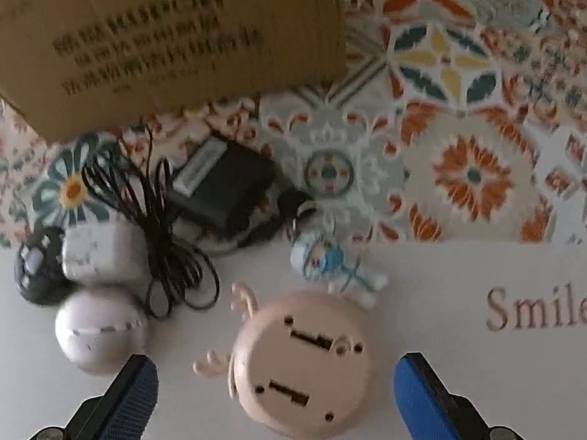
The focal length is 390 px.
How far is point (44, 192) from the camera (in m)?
0.261
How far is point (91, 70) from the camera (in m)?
0.197
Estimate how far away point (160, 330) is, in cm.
21.5
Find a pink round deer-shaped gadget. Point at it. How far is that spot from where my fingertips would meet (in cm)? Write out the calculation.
Where the fingertips would meet: at (278, 365), depth ≈ 12.9 cm
Pink round deer-shaped gadget: at (301, 372), depth ≈ 16.4 cm
Forward = object depth - fingertip depth = 16.4 - 12.9 = 3.5 cm
Right of the fingertips ≈ 1.0 cm
Down from the fingertips ≈ 1.3 cm
Total distance = √(forward² + right² + down²) = √(3.5² + 1.0² + 1.3²) = 3.9 cm
